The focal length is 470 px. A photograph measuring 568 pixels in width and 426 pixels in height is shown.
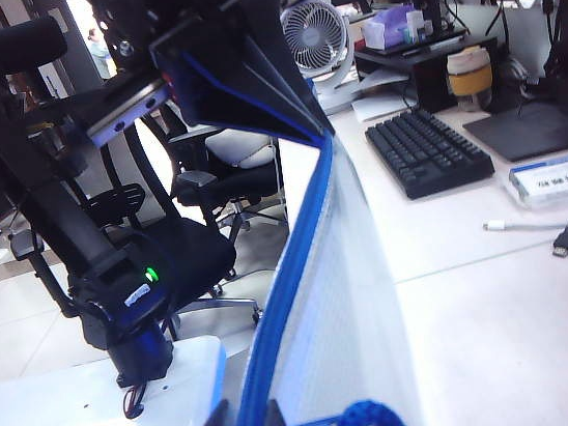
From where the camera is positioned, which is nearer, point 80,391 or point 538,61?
point 80,391

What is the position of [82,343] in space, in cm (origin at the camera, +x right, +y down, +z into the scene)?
(-88.3, 57.4, 208.9)

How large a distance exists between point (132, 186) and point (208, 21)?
64.96 inches

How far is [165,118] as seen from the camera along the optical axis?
7.019 ft

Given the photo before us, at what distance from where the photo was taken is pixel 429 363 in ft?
1.42

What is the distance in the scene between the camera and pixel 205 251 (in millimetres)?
1565

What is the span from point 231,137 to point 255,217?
0.70 metres

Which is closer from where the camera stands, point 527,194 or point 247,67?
point 247,67

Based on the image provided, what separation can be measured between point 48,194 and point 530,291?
1.627ft

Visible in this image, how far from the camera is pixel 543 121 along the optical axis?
83.0 cm

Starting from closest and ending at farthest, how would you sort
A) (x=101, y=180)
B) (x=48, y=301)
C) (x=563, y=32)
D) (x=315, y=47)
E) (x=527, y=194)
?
1. (x=527, y=194)
2. (x=563, y=32)
3. (x=315, y=47)
4. (x=101, y=180)
5. (x=48, y=301)

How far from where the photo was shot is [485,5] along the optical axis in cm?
116.4

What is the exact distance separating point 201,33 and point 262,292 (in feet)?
6.11

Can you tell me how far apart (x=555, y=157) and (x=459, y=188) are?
0.499 feet

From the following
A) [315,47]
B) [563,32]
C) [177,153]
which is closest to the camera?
[563,32]

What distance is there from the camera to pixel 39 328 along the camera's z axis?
2348 millimetres

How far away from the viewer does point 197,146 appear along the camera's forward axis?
6.596 feet

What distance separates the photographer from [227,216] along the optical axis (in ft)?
8.07

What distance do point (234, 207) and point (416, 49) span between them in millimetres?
1461

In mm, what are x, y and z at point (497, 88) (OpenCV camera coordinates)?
(470, -274, 1041)

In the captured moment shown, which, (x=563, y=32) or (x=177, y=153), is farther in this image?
(x=177, y=153)

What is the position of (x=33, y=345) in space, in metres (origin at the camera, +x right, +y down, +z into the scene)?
(-1.155, 0.614, 2.206)

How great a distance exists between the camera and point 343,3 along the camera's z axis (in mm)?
1386
